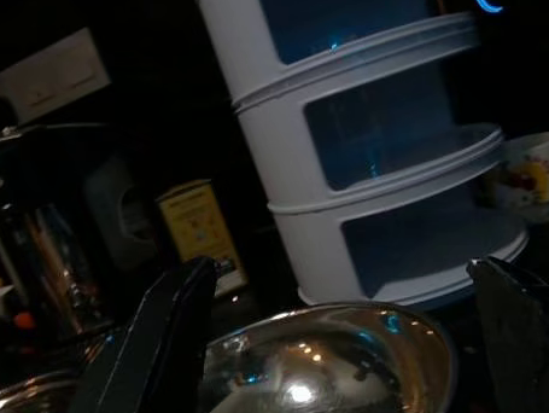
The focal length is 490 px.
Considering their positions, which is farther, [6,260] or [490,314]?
[6,260]

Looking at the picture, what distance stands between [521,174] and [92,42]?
1.941ft

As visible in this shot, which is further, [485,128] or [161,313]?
[485,128]

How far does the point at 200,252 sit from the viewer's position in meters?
0.62

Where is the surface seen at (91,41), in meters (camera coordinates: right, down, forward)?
(-0.257, -0.232, 0.720)

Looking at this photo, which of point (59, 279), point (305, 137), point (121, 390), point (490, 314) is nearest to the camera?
point (121, 390)

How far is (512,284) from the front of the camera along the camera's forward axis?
8.6cm

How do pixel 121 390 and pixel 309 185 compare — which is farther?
pixel 309 185

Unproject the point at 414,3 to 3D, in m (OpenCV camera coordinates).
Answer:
(0.151, -0.219, 0.526)

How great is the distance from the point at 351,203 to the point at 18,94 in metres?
0.60

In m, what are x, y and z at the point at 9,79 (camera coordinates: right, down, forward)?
(-0.395, -0.190, 0.771)

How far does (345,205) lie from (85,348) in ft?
1.05

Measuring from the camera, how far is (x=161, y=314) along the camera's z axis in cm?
8.2

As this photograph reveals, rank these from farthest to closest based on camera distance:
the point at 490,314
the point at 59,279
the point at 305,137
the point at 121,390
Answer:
the point at 59,279 → the point at 305,137 → the point at 490,314 → the point at 121,390

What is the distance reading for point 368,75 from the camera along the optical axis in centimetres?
37.9

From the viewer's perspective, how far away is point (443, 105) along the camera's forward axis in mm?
552

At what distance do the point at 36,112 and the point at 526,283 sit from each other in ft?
2.63

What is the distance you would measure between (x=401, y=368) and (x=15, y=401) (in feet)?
0.99

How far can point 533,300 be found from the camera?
0.08m

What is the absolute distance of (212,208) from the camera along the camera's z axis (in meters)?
0.63

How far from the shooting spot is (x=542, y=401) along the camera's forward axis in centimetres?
7.4

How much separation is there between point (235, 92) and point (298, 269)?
17.8 centimetres

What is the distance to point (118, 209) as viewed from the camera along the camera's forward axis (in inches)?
22.36
